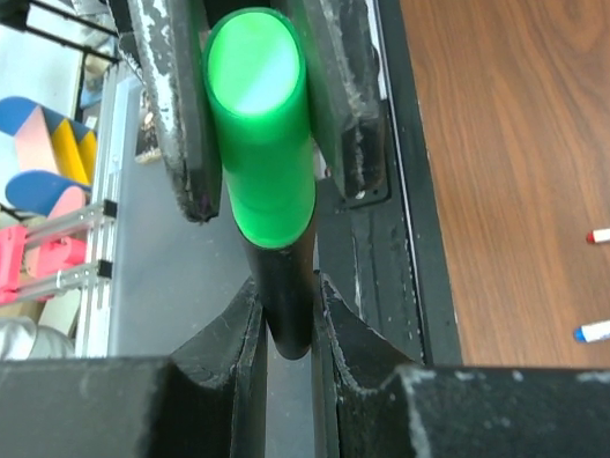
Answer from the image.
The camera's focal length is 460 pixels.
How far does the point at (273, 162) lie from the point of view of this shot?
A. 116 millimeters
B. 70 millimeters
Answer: B
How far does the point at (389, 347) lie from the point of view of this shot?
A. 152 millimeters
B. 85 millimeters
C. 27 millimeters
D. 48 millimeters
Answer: B
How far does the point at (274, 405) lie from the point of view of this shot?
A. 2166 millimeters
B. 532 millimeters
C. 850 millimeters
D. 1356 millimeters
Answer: B
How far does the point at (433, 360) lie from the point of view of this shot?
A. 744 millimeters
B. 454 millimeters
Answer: B
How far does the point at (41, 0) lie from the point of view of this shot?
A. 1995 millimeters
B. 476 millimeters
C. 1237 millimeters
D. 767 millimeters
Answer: A
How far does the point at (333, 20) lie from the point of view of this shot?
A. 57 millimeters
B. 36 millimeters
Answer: A
